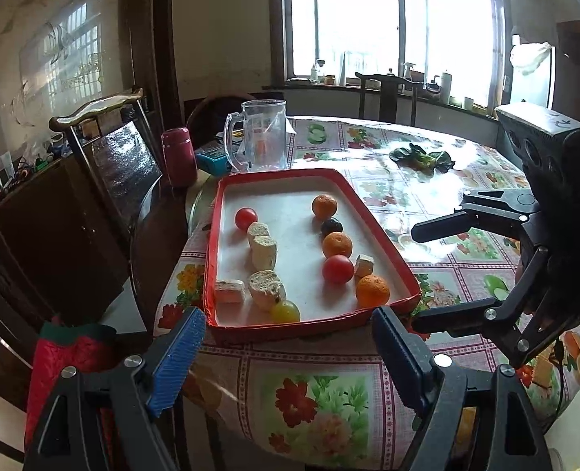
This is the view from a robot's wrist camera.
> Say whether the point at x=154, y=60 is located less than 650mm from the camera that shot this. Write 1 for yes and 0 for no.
0
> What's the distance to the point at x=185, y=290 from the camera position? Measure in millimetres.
Roughly 267mm
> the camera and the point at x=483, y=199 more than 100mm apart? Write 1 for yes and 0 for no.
1
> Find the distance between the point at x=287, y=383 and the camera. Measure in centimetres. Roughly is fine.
Roughly 18cm
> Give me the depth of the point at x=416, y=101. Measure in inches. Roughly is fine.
Roughly 55in
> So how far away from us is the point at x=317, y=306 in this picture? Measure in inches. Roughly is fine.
Roughly 10in
